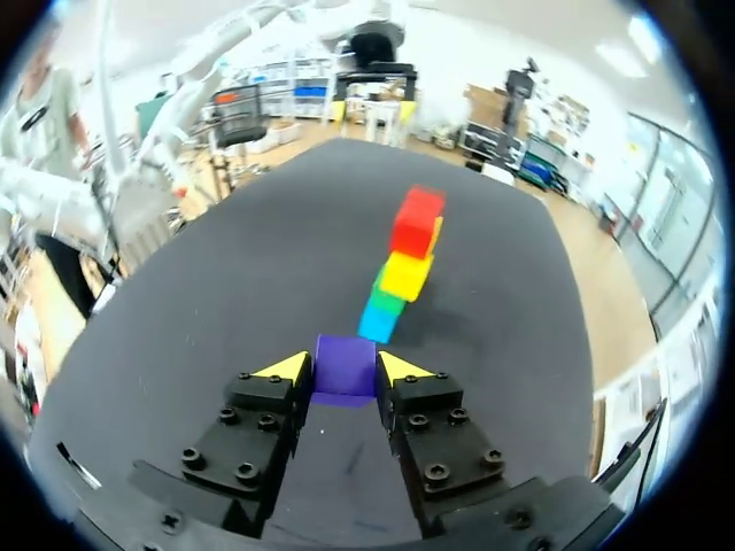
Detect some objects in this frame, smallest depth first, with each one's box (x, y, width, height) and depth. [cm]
1. red block: [390, 186, 54, 72], 17.1 cm
2. yellow block: [380, 251, 54, 51], 18.4 cm
3. green block: [369, 269, 36, 47], 20.7 cm
4. blue block: [358, 303, 41, 41], 22.0 cm
5. yellow block: [332, 101, 14, 22], 30.9 cm
6. black chair: [208, 85, 61, 108], 167.3 cm
7. cardboard box: [464, 84, 64, 56], 260.3 cm
8. white storage shelf: [248, 57, 84, 62], 356.1 cm

